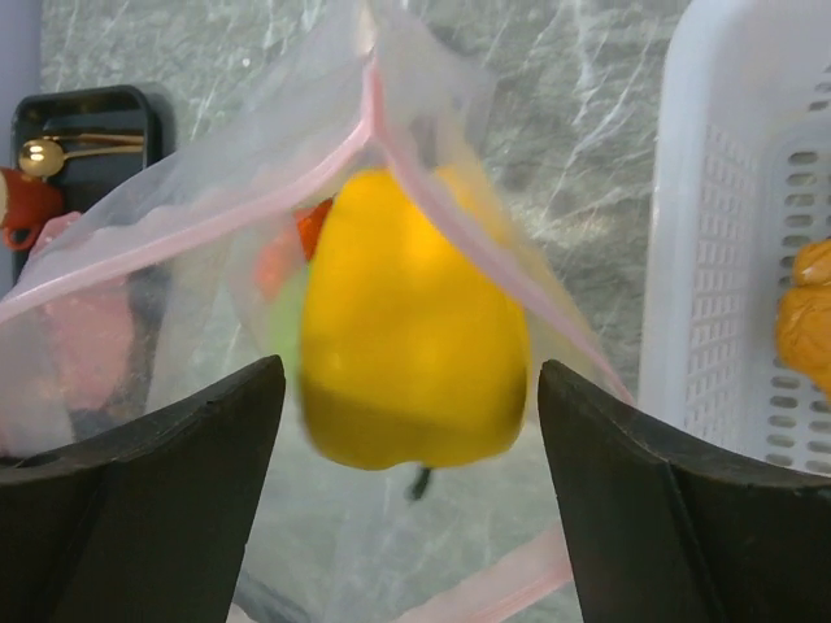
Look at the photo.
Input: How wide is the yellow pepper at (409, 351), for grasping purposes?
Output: 6.6 centimeters
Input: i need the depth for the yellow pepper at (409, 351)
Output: 14.1 centimeters
